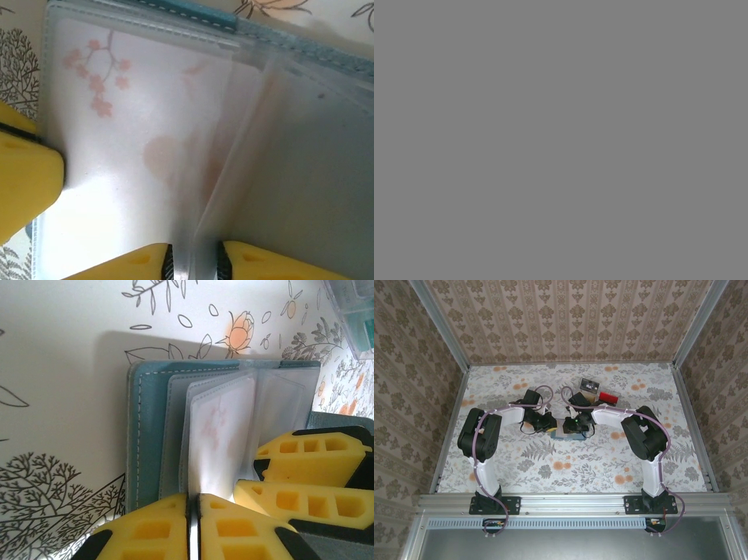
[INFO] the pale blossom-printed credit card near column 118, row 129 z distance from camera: 4 inches
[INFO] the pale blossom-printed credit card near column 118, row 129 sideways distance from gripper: Left 1 inch
